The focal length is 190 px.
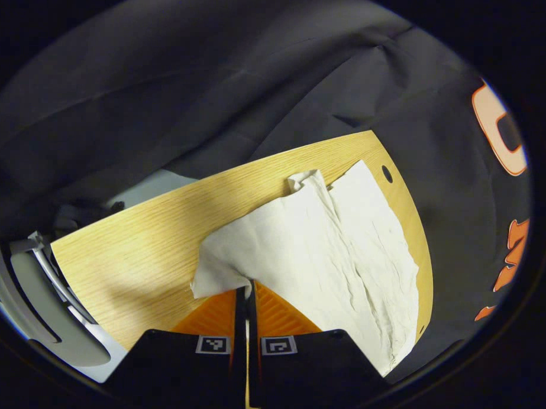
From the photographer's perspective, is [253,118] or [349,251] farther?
[253,118]

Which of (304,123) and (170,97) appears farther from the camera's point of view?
(304,123)

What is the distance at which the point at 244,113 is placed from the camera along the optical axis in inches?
21.03

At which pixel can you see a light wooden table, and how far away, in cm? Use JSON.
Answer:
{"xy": [140, 255], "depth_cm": 12.6}

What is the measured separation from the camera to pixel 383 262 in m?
0.30

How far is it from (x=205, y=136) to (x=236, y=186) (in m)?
0.50

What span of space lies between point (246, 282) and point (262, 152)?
0.58m

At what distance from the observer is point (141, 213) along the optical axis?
13.9cm

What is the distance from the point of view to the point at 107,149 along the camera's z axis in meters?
0.37

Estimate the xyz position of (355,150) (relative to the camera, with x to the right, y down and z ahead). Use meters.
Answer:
(0.194, -0.139, 0.391)

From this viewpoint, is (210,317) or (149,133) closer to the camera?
(210,317)

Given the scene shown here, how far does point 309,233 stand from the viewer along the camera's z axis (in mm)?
220

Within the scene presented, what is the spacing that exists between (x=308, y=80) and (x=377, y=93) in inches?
8.23

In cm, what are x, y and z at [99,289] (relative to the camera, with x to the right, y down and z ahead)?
(-14.3, 8.4, 9.3)

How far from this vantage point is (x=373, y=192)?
14.08 inches

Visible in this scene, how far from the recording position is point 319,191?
0.825ft

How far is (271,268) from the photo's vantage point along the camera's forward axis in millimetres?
177

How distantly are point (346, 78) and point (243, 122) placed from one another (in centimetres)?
37.8
